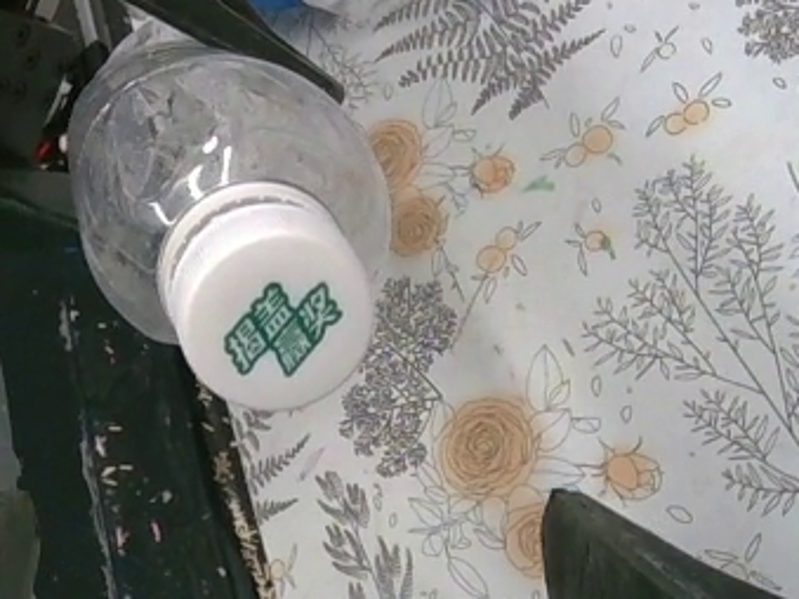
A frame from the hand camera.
If the arm reached for the image centre instead of the bottle cap @ 267,300, which way would it need to shift to reach the bottle cap @ 267,300, left or right?
left
Relative to the bottle cap @ 267,300, is steering to the right a move away from or toward it?
away from
